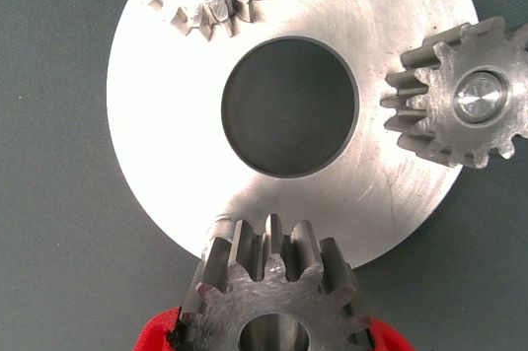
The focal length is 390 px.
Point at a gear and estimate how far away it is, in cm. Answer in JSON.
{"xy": [467, 97], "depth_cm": 11.0}
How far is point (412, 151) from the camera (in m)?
0.13
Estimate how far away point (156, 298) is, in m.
0.17
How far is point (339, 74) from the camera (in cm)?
13.9
